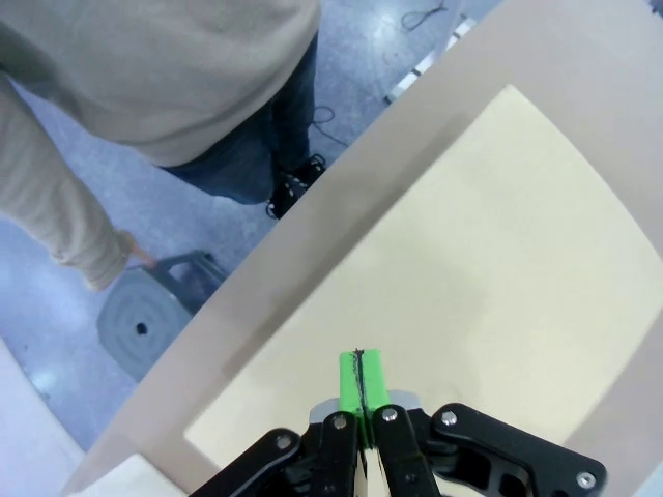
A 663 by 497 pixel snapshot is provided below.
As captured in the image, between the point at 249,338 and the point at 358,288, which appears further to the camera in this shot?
the point at 249,338

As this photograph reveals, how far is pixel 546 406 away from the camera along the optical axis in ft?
0.713

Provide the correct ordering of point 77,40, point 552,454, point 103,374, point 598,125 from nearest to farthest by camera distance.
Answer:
point 552,454 → point 77,40 → point 598,125 → point 103,374

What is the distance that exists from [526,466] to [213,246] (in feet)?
4.379

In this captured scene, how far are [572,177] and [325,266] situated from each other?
0.221 m

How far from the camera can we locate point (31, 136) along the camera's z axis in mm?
233

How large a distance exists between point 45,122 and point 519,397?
6.779 feet

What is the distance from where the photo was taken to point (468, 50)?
1.105 feet

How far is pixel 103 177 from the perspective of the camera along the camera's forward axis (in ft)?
4.448

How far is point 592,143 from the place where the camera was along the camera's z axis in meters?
0.330

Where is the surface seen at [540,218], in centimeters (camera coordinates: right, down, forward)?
(13.5, -2.3, 21.8)

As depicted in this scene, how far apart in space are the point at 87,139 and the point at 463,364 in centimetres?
172.9

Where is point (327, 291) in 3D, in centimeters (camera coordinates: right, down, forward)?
(-0.2, 2.2, 22.4)

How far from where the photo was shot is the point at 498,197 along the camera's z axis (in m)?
0.219

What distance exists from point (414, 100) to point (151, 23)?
0.818 ft

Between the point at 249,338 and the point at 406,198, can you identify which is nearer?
the point at 406,198

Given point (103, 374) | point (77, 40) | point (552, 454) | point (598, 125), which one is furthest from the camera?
point (103, 374)

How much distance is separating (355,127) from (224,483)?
1.280 m

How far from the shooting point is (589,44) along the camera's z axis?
32.9 centimetres

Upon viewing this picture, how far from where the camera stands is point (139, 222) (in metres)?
1.341

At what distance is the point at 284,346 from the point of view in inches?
8.85

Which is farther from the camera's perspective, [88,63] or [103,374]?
[103,374]

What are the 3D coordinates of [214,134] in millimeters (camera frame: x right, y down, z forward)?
(-145, -150, 438)
